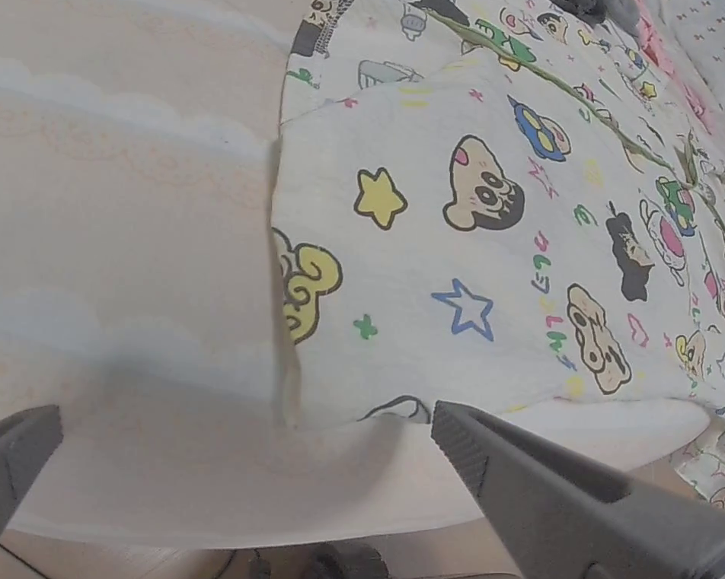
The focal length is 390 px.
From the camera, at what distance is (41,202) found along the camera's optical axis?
8.6cm

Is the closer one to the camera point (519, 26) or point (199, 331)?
point (199, 331)

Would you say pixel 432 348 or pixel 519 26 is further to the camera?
pixel 519 26

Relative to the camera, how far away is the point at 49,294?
8.2cm

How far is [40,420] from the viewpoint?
0.071 m

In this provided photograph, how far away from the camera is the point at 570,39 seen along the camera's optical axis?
14.50 inches

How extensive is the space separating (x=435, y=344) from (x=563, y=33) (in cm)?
41.3

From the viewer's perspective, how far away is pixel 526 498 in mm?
72

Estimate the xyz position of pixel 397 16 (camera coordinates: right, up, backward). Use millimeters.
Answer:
(29, 155, -201)

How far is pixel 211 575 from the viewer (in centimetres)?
42.3

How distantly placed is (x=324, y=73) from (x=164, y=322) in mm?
128

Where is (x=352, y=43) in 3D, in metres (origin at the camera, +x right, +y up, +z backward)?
(0.000, 0.121, -0.176)

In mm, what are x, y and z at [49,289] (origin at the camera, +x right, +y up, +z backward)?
(-81, -3, -83)

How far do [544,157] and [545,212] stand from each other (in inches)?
1.78

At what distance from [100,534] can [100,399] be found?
4.9cm

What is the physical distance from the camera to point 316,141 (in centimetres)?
13.9

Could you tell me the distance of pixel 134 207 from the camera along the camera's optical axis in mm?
101

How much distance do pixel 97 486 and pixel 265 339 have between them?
0.206 feet

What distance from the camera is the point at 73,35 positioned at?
0.351ft

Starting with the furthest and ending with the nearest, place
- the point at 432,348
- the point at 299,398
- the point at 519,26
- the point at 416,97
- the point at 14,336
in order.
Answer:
the point at 519,26
the point at 416,97
the point at 432,348
the point at 299,398
the point at 14,336

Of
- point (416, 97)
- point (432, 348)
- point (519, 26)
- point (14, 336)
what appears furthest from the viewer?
point (519, 26)

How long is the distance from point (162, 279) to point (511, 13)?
381 mm

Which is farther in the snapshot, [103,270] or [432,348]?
[432,348]
